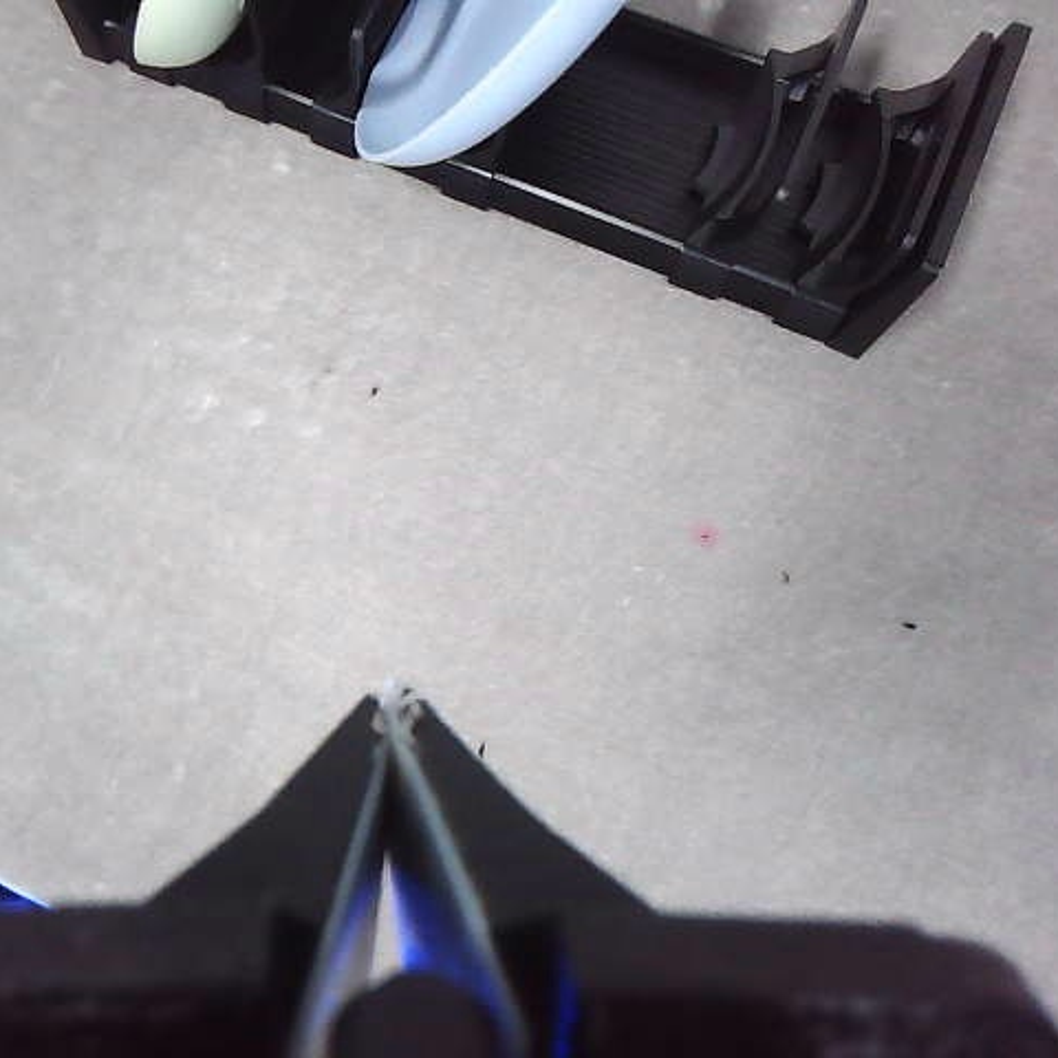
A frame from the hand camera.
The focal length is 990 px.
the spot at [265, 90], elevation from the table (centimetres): 2
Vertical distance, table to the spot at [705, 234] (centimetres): 2
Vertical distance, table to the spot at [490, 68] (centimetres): 13
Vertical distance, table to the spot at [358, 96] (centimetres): 4
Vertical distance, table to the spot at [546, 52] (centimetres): 14
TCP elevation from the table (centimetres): 29
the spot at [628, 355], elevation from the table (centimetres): 0
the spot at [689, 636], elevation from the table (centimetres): 0
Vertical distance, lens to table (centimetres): 42
